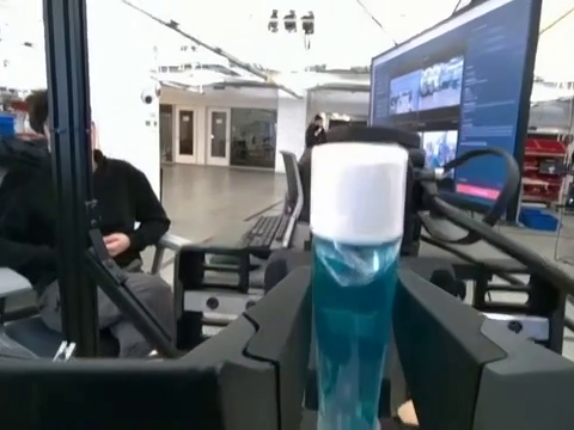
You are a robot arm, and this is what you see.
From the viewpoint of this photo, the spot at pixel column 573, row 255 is 4.3 metres away.
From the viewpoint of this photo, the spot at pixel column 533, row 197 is 5.3 metres away.
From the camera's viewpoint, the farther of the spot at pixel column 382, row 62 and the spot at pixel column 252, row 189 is the spot at pixel column 252, row 189.
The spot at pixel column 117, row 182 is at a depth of 1.5 metres.
